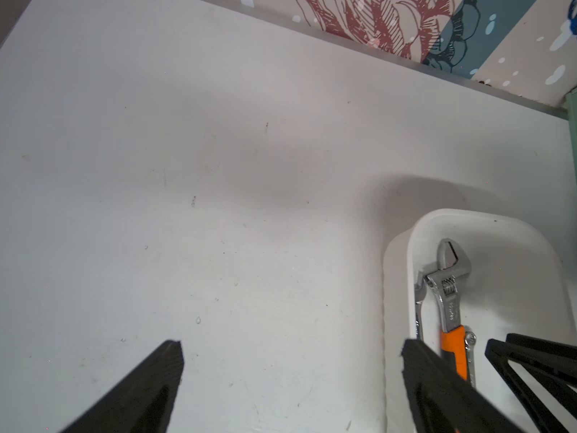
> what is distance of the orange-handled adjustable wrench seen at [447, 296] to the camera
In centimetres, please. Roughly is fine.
Maybe 27 centimetres.
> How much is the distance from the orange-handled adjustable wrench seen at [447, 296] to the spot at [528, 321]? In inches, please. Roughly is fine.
Estimated: 3 inches.
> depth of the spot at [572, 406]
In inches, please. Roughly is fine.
6 inches.
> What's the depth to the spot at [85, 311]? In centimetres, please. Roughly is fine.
It's about 23 centimetres away.
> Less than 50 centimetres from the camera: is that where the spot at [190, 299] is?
yes
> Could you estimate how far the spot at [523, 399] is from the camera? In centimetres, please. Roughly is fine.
Roughly 16 centimetres.
